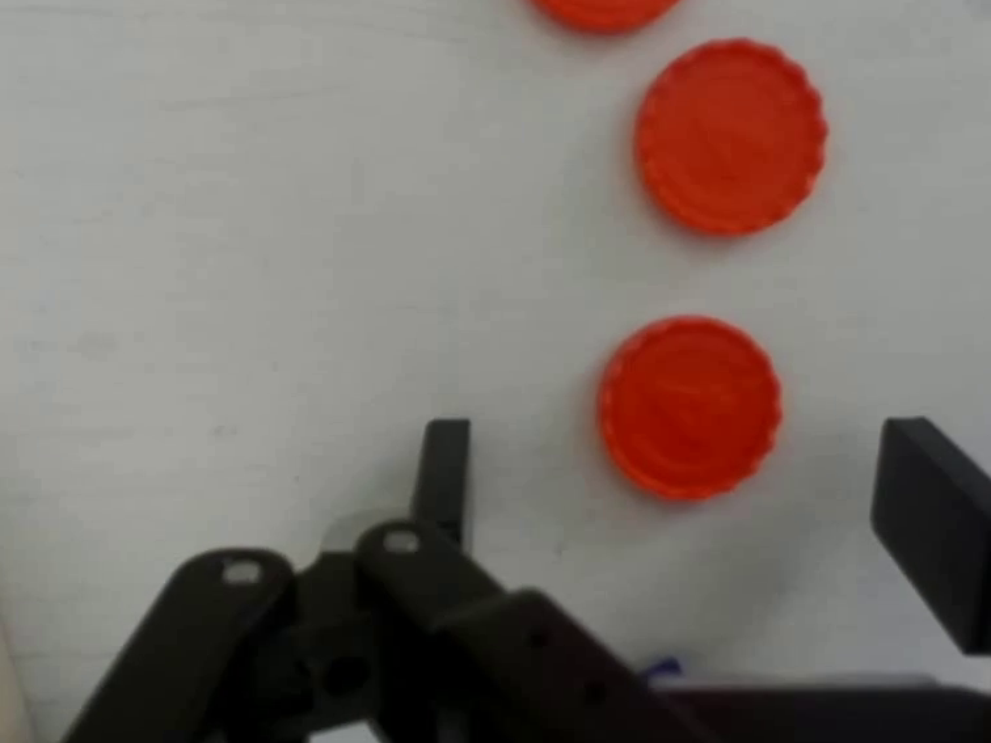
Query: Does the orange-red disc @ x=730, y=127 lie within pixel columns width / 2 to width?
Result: yes
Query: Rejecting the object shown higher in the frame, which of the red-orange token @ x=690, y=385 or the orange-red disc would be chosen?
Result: the red-orange token
